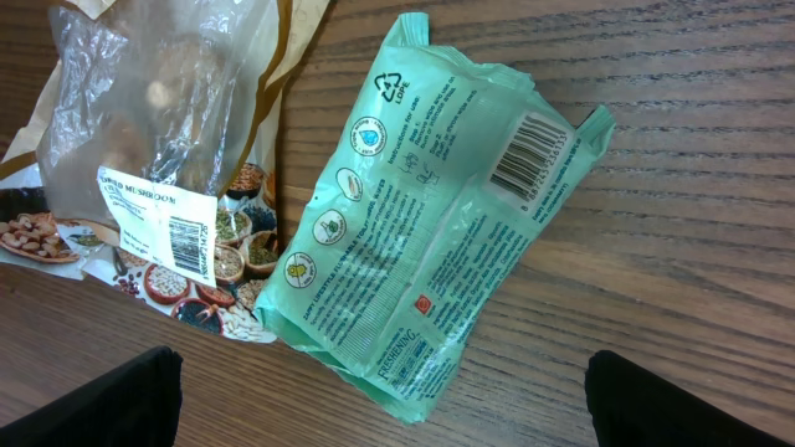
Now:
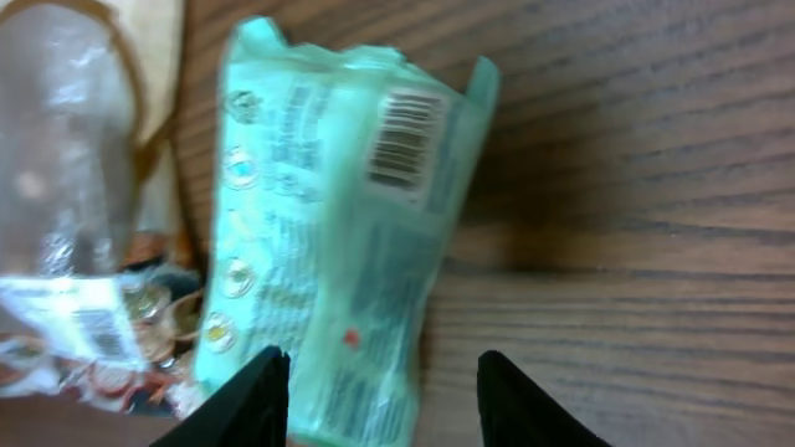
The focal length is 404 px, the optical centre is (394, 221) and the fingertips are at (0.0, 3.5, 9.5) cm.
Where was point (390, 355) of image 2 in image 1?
[459, 326]
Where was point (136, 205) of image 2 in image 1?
[251, 139]
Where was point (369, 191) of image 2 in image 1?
[487, 189]
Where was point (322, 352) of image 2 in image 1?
[391, 309]
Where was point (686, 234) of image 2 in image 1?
[716, 291]
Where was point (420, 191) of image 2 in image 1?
[532, 202]
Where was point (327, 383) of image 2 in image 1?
[387, 336]
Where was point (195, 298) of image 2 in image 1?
[270, 234]
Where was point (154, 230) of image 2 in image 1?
[256, 165]
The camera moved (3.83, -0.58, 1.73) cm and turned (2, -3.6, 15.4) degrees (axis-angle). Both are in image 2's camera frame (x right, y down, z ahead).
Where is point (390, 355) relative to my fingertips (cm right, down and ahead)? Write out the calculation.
Same point in image 1: (459, 326)
Lens distortion: small
With the camera's turn undone = (459, 326) rotated by (-2, 3.6, -15.4) degrees = (514, 318)
Parallax in x = 514 - 390 = 124 px
Pixels from centre = 514 - 394 = 120 px
Depth = (focal length × move right - pixels from centre × move ahead) / parallax = (404 × 3.83 - 120 × 1.73) / 124 = (1547.32 - 207.6) / 124 = 1339.72 / 124 = 10.8 cm
Right of the camera = (x - centre x) × depth / focal length = (390 - 394) × 10.8 / 404 = -0.1 cm
Down from the camera = (y - centre y) × depth / focal length = (355 - 221) × 10.8 / 404 = 3.6 cm
From the fingertips = (right, down, depth) - fingertips = (-0.1, 3.6, 10.8) - (0.0, 3.5, 9.5) = (-0.1, 0.1, 1.3) cm
Would closing now pinch that exact spot? maybe
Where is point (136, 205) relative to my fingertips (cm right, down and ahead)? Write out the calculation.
Same point in image 1: (251, 139)
Lens distortion: small
With the camera's turn undone = (251, 139) rotated by (-2, 3.6, -15.4) degrees = (265, 191)
Parallax in x = 265 - 136 = 129 px
Pixels from centre = 265 - 394 = -129 px
Depth = (focal length × move right - pixels from centre × move ahead) / parallax = (404 × 3.83 - (-129) × 1.73) / 129 = (1547.32 - (-223.17)) / 129 = 1770.49 / 129 = 13.7 cm
Right of the camera = (x - centre x) × depth / focal length = (136 - 394) × 13.7 / 404 = -8.7 cm
Down from the camera = (y - centre y) × depth / focal length = (205 - 221) × 13.7 / 404 = -0.5 cm
From the fingertips = (right, down, depth) - fingertips = (-8.7, -0.5, 13.7) - (0.0, 3.5, 9.5) = (-8.7, -4.0, 4.2) cm
Would closing now pinch that exact spot? no
